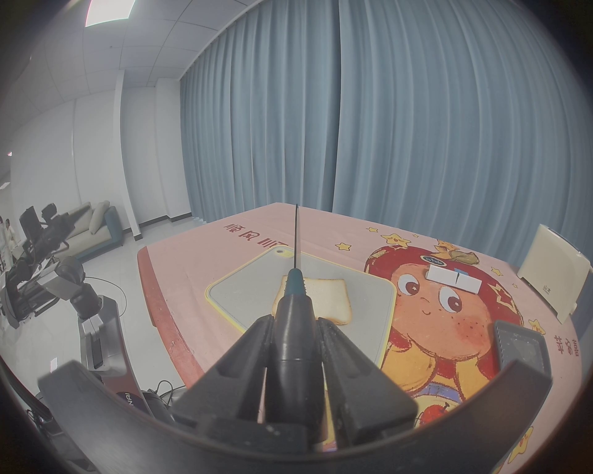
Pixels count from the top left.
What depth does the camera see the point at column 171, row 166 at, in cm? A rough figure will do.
238 centimeters
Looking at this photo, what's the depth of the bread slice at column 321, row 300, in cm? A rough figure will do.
21 centimeters
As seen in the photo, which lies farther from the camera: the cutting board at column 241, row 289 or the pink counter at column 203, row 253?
The pink counter
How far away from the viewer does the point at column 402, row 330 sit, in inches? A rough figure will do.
6 inches
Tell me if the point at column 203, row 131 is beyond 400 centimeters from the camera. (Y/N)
N
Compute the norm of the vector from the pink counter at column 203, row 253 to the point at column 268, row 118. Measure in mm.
1307 millimeters
